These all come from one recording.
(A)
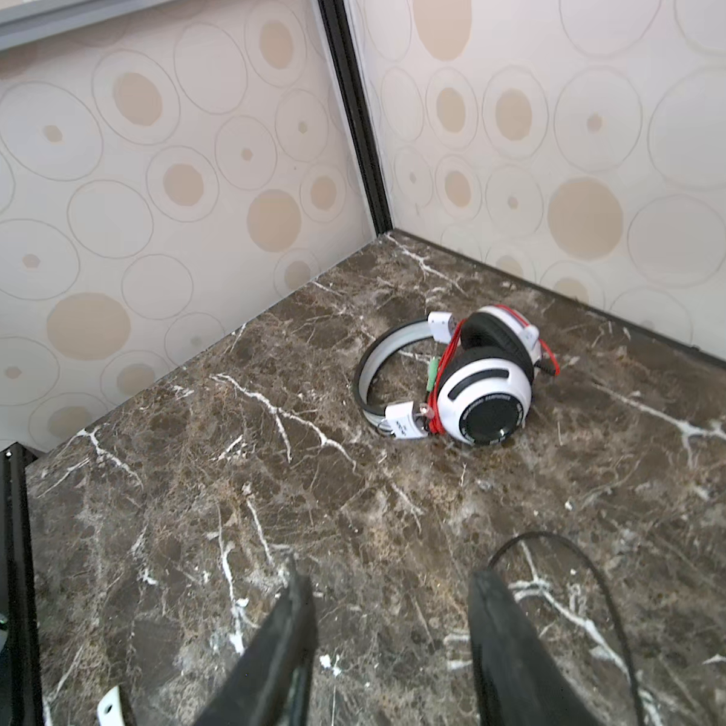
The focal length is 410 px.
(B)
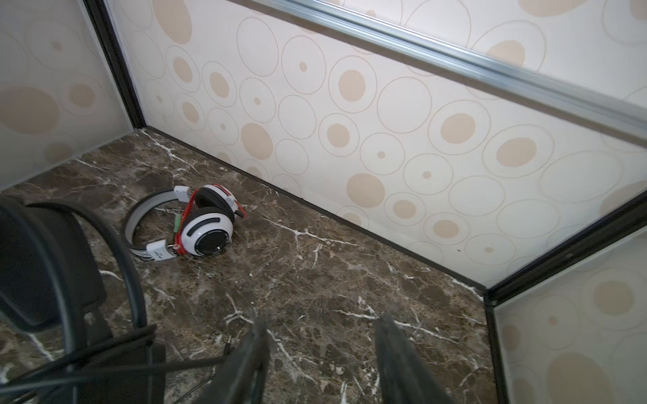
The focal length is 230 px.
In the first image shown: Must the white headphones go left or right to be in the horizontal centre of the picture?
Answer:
left
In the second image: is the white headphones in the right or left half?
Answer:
left
